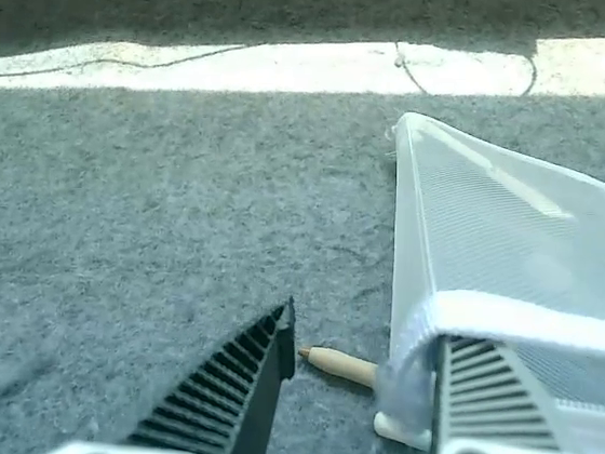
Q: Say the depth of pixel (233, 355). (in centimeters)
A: about 11.4 cm
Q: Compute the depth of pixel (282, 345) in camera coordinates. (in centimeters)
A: about 12.2 cm
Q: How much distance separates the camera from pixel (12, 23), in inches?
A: about 15.7 in
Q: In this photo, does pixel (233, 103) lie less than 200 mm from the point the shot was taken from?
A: nope
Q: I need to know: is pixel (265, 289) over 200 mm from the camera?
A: yep
